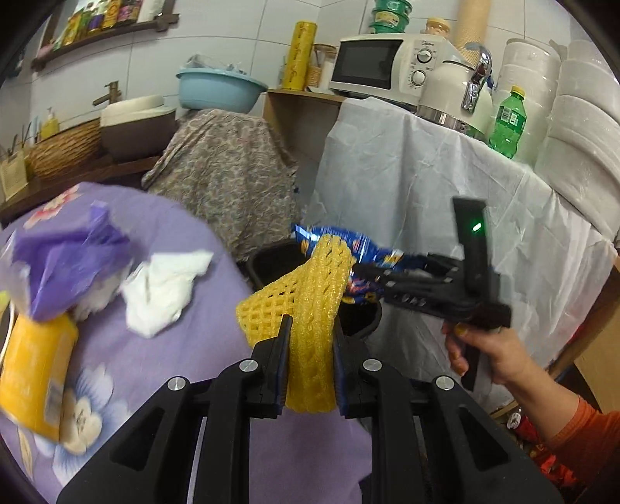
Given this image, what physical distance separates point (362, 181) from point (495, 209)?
0.321 m

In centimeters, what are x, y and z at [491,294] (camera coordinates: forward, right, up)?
(15.5, 15.0, -2.8)

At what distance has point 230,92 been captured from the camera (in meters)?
0.587

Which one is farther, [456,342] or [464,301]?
[456,342]

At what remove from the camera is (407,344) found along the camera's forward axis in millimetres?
472

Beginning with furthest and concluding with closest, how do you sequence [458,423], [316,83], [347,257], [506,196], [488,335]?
[316,83] > [506,196] > [488,335] > [347,257] > [458,423]

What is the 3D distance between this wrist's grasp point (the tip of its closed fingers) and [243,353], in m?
0.088

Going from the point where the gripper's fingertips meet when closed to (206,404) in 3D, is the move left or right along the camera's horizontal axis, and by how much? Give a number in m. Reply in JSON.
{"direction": "left", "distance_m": 0.033}

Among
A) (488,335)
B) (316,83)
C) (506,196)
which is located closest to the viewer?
(488,335)

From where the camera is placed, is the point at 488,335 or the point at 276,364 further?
the point at 488,335

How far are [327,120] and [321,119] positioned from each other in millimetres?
51

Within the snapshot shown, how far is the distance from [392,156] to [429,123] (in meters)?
0.121

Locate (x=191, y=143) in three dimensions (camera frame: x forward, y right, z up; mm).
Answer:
(572, -348, 340)

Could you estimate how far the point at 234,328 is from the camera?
0.200m

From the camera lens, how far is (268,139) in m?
0.717

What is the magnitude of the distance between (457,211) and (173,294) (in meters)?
0.251

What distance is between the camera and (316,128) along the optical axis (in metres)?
1.006

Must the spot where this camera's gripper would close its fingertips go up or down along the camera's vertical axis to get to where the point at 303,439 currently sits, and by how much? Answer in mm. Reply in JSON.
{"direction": "down", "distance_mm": 102}

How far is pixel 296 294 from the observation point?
0.385 feet

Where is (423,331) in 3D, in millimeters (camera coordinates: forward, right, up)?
(427, 227, -143)

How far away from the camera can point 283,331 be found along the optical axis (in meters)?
0.095

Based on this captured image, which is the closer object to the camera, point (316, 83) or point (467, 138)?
point (467, 138)

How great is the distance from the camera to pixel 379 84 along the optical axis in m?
0.547

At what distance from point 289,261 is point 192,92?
63.9cm

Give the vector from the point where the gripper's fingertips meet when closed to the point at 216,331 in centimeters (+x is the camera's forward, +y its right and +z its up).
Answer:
(6.2, -8.4, -2.8)

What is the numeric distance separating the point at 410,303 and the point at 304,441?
146 millimetres

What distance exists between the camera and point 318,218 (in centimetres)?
70.9
